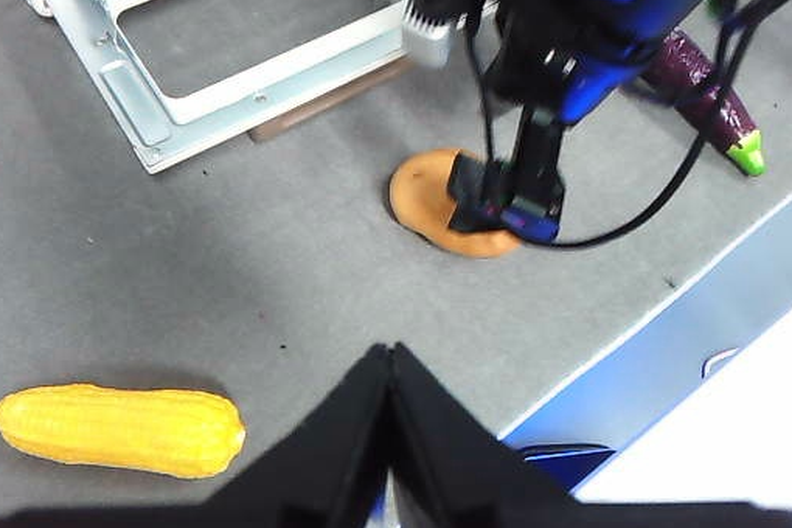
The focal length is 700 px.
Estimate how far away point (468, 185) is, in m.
0.420
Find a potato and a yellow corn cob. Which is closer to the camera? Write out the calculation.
Potato: pixel (437, 198), depth ≈ 46.6 cm
Yellow corn cob: pixel (120, 430), depth ≈ 37.8 cm
Depths: 37.8 < 46.6
Answer: yellow corn cob
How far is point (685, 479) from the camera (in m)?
0.442
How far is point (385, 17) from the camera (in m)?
0.499
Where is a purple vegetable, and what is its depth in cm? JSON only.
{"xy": [702, 101], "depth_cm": 53.6}
